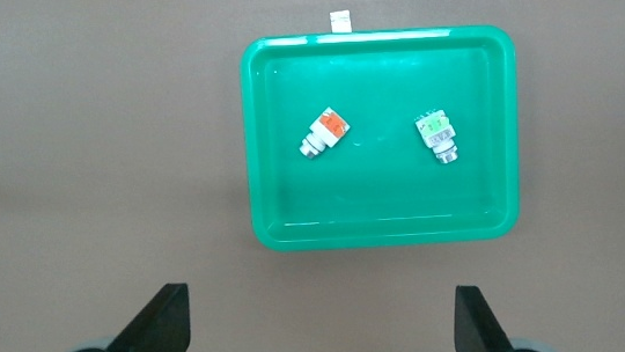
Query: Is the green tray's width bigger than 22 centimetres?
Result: Yes
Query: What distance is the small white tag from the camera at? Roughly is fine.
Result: 56 centimetres
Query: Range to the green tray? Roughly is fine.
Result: 56 centimetres
